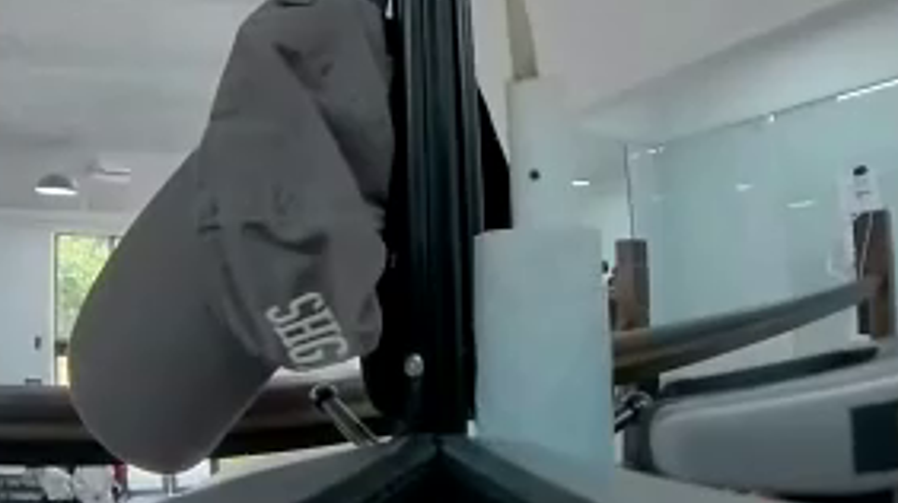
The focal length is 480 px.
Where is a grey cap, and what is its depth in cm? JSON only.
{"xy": [256, 218], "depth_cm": 18.6}
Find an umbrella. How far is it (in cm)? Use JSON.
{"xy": [539, 335], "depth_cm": 18.9}
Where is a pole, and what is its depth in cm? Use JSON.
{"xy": [428, 77], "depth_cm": 26.0}
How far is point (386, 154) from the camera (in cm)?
24.5
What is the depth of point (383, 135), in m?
0.241
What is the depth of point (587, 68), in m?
2.979
